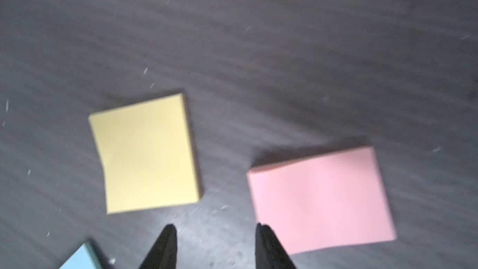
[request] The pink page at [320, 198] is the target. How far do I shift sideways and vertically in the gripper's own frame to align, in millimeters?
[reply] 59 mm right and 24 mm down
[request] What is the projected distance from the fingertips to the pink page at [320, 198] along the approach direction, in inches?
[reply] approx. 1.6 in
